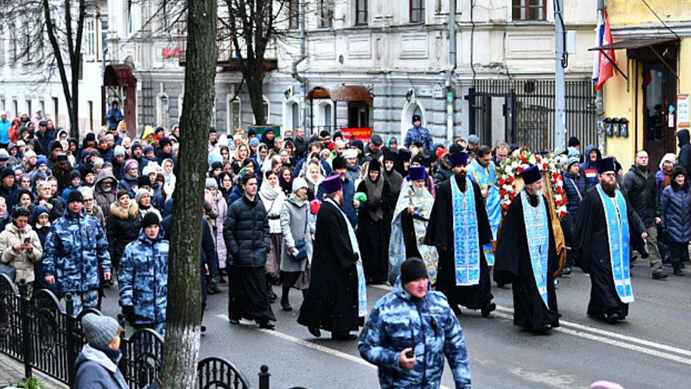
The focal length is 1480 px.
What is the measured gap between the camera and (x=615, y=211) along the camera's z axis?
1617 centimetres

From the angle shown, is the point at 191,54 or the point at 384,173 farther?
the point at 384,173

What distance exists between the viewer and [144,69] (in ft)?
169

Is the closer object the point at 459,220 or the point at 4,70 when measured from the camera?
the point at 459,220

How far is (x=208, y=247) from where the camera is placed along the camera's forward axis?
669 inches

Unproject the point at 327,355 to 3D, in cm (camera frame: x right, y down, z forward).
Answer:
(-18, 158, 1453)

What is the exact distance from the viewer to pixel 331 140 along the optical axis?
1062 inches

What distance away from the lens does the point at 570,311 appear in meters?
16.9

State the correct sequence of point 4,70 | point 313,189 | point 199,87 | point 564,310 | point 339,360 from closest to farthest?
point 199,87
point 339,360
point 564,310
point 313,189
point 4,70

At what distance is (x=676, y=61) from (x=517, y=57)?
21.0ft

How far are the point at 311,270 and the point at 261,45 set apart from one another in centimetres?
2070

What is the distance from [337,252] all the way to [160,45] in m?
36.5

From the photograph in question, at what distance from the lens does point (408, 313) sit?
9.19 m

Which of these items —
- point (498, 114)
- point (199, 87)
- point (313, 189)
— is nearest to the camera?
point (199, 87)

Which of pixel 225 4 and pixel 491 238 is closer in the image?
pixel 491 238

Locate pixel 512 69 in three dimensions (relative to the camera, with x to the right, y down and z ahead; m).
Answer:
(3.77, -2.81, 33.35)

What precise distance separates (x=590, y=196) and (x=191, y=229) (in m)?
8.02

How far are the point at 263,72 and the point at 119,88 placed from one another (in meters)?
17.5

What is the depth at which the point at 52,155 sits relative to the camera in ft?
82.6

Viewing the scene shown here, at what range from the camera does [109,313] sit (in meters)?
17.6

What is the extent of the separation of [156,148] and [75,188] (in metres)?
7.86

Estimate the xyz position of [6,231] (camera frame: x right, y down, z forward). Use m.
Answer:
(-3.53, 0.39, 15.41)

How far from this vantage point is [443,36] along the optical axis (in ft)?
111
